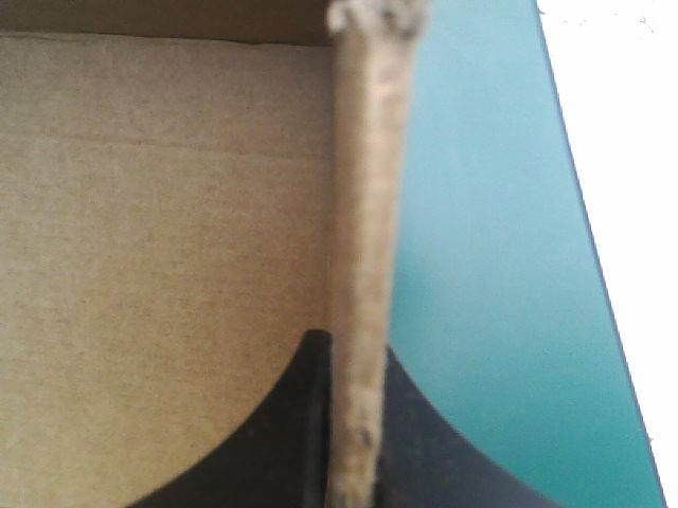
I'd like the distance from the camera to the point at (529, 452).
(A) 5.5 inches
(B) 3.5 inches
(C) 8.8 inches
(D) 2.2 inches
C
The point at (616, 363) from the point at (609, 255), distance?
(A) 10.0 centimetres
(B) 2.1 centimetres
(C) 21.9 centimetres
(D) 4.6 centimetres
D
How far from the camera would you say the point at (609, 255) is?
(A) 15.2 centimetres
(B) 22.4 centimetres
B
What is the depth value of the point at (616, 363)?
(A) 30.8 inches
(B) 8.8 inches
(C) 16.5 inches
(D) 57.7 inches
B
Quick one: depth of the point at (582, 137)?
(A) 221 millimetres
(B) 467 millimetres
A
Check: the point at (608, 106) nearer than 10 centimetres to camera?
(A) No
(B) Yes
A
